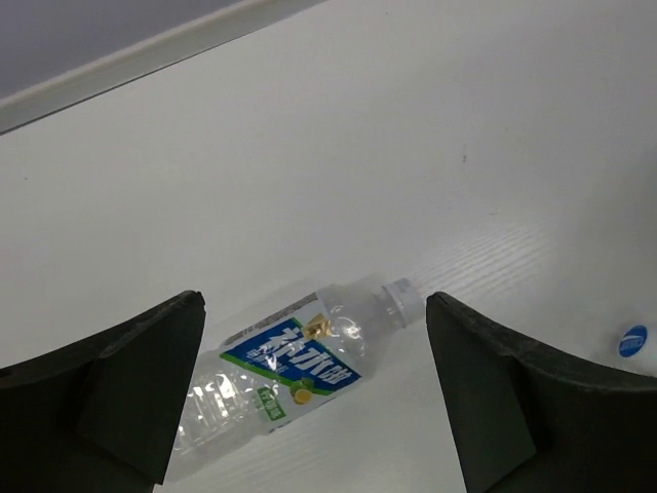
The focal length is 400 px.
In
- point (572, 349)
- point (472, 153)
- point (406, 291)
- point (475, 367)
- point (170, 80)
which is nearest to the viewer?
point (475, 367)

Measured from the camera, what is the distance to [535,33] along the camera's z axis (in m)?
0.346

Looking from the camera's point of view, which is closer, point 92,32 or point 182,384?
point 182,384

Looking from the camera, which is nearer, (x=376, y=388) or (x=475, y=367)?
(x=475, y=367)

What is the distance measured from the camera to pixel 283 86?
13.65 inches

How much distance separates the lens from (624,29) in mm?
343

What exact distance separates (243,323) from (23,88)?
11.86 inches

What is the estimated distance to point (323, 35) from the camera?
0.356 meters

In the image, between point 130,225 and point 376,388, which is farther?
point 130,225

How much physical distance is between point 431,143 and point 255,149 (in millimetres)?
146

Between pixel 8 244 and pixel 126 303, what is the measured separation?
117 millimetres

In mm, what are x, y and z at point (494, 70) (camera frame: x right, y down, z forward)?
(139, -155, 340)

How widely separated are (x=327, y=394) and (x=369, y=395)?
62 mm

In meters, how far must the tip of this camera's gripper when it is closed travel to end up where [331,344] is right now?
0.093

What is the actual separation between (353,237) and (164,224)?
153mm

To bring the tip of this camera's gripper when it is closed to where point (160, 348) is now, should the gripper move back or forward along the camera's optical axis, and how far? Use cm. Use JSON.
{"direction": "back", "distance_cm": 3.9}

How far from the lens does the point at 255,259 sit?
31.5 cm

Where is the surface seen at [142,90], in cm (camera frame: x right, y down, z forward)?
(-16.8, -14.3, 35.3)

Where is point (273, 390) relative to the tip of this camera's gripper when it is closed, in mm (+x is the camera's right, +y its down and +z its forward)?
(-27, 64, 82)

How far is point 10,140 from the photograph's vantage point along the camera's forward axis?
0.349 meters

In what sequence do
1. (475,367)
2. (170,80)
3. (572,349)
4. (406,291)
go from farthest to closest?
(170,80) > (572,349) > (406,291) > (475,367)

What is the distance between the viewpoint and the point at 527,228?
30.9 cm

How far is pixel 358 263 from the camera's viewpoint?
31.0 cm

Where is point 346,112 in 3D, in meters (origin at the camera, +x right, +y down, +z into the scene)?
(0.013, -0.118, 0.338)

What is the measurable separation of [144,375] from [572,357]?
9.9 cm

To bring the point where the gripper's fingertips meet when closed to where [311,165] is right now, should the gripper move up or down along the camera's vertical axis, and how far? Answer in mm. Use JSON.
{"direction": "up", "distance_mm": 87}

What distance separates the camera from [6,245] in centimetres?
32.8
